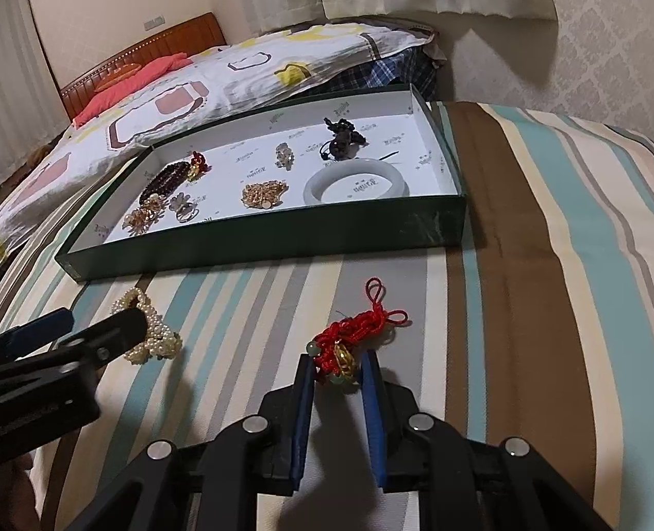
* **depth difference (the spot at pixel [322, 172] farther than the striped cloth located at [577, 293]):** 10 cm.
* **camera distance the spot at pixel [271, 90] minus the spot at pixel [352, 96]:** 34 cm.
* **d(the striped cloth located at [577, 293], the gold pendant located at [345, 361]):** 12 cm.
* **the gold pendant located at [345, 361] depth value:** 12 cm.
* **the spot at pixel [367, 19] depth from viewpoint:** 82 cm.
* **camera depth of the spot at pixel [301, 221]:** 16 cm.
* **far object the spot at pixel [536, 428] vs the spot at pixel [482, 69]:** The spot at pixel [482, 69].
